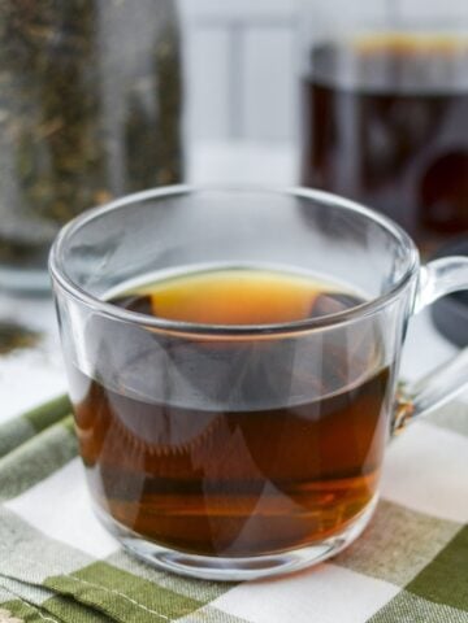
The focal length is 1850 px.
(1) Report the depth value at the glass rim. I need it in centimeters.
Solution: Roughly 43.0 centimetres
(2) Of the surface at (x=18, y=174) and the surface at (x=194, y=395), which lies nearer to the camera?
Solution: The surface at (x=194, y=395)
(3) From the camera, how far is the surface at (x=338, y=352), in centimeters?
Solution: Roughly 44.5 centimetres
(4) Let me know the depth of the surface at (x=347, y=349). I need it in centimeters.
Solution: Roughly 44.7 centimetres
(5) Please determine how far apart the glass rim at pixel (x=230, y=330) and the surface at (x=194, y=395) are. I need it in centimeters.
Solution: Roughly 2.1 centimetres
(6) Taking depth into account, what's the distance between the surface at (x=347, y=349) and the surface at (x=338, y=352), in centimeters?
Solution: Roughly 0.3 centimetres
